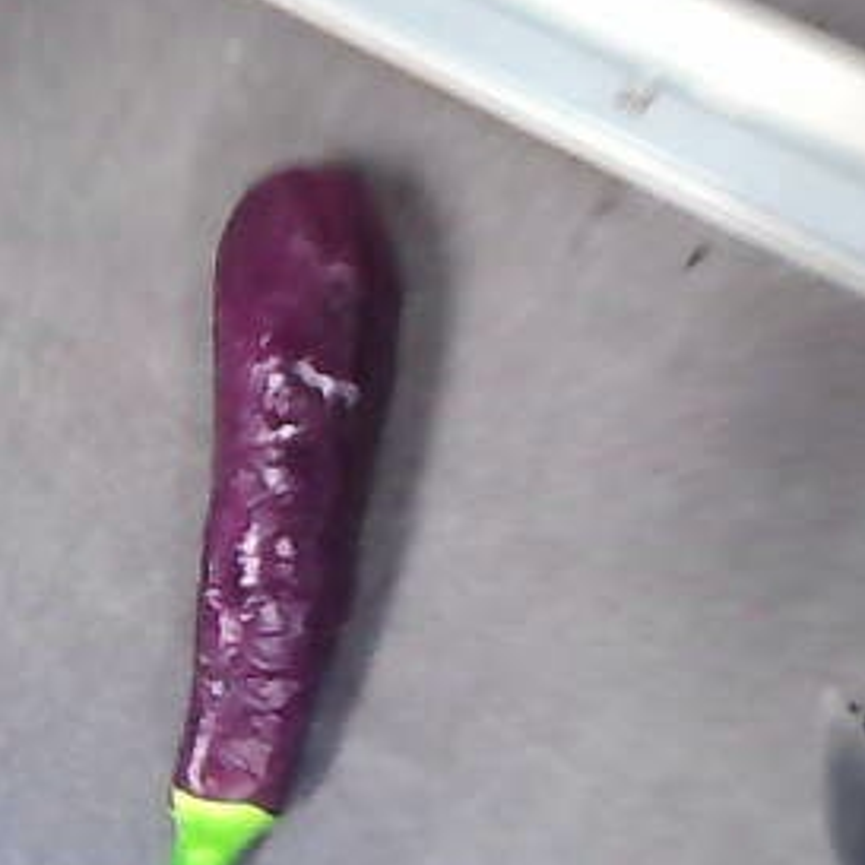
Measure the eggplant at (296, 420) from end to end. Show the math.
Real size ≈ 15.1 cm
Edges: (262, 834), (317, 168)
Apparent size = √((317 − 262)² + (834 − 168)²) = 668 px
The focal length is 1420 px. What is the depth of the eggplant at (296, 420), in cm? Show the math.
Depth = focal length × real size ÷ apparent size = 1420 × 15.1 ÷ 668 = 32.1 cm
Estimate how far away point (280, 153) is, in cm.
35.5
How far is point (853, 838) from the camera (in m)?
0.125
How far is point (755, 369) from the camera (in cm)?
33.3
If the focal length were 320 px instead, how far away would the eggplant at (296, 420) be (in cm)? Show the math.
Depth = focal length × real size ÷ apparent size = 320 × 15.1 ÷ 668 = 7.2 cm
